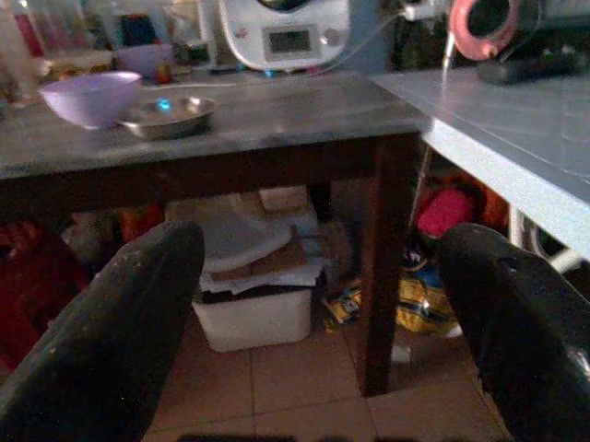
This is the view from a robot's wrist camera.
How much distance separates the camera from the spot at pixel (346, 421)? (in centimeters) It's 88.6 cm away.
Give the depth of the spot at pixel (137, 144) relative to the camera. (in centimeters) Estimated at 50.5 cm.
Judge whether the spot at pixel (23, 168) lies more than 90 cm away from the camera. No.
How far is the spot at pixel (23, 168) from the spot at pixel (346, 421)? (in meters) The distance is about 0.824 m.
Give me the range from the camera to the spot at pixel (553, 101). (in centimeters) Its depth is about 55.4 cm.
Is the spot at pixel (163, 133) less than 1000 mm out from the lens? Yes.
